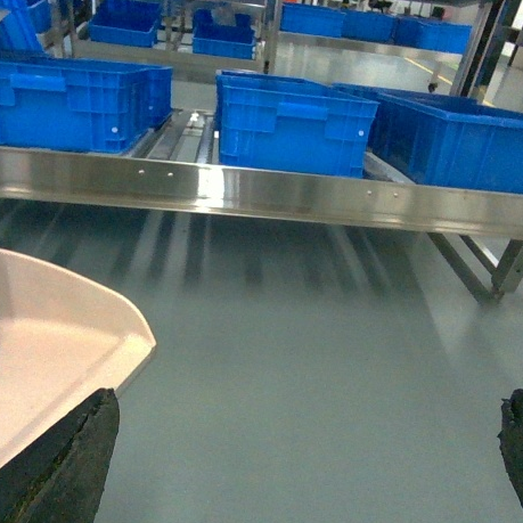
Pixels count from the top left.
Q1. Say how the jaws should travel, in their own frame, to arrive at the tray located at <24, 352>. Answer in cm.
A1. 15.3 centimetres to the left, 11.2 centimetres down, 14.6 centimetres forward

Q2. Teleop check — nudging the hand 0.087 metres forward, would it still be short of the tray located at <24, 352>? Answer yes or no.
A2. Yes

